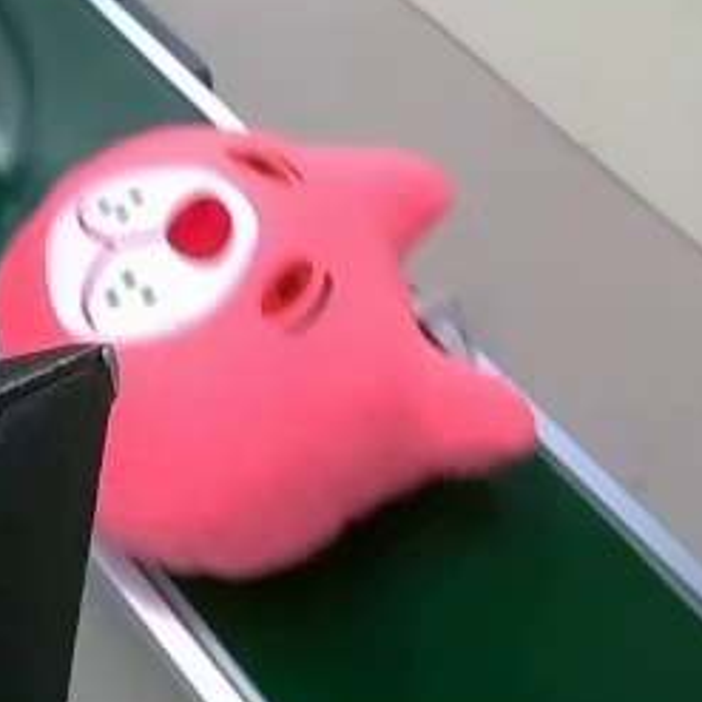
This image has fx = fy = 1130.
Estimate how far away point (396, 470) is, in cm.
20.6
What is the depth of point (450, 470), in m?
0.214
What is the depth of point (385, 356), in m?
0.202
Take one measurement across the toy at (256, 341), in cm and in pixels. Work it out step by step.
Actual size: about 8.6 cm
Opposite edges: (158, 129), (343, 526)
Size in the image = sqrt((343 - 158)^2 + (526 - 129)^2) = 438 px
